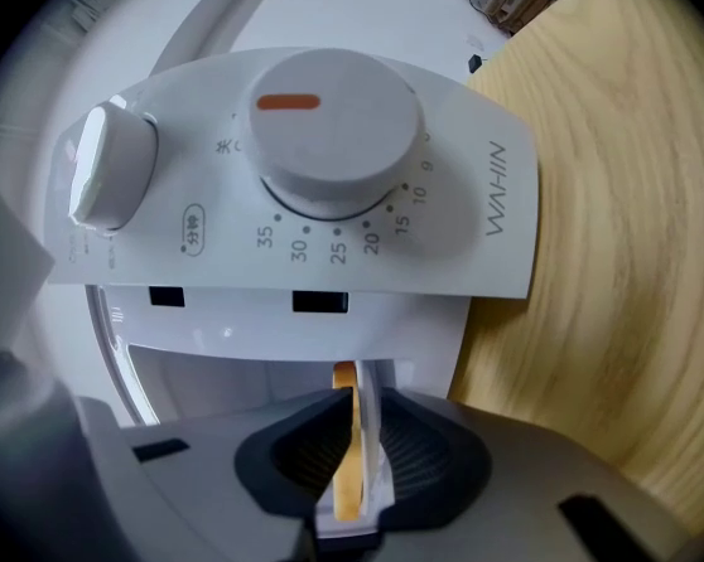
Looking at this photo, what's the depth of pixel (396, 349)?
That's 9.4 cm.
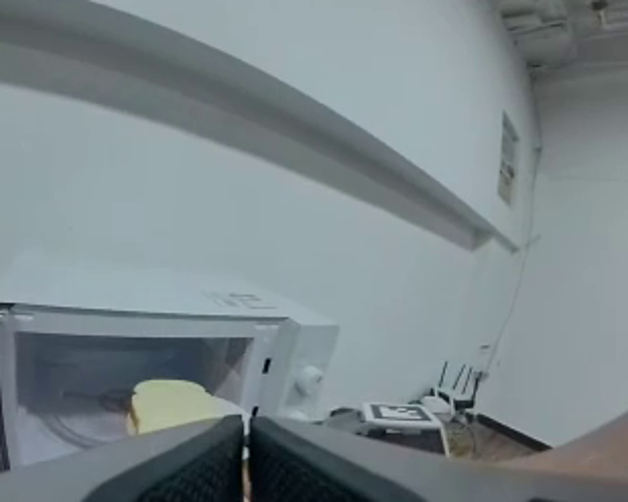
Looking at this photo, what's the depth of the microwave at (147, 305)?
That's 30.5 cm.
